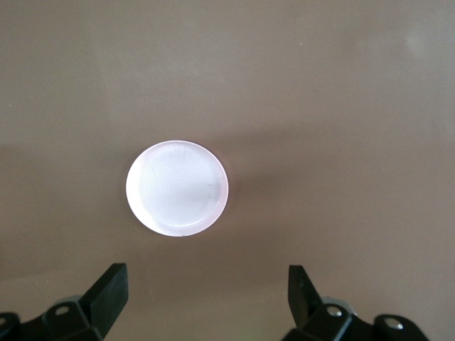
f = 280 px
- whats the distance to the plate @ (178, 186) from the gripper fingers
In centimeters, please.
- about 36.5cm
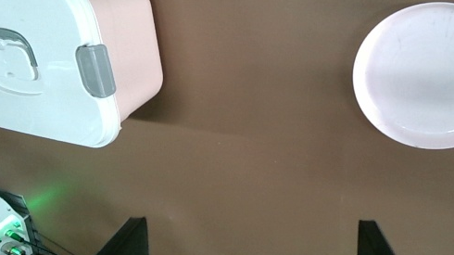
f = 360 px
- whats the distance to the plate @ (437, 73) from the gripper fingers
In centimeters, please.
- about 34.7cm
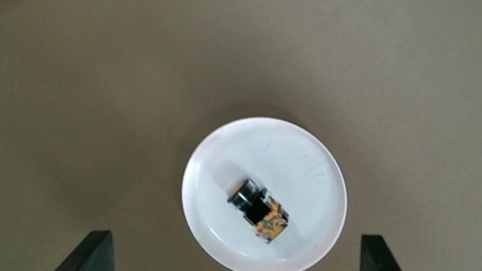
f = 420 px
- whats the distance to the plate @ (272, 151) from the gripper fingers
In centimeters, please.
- about 31.3cm
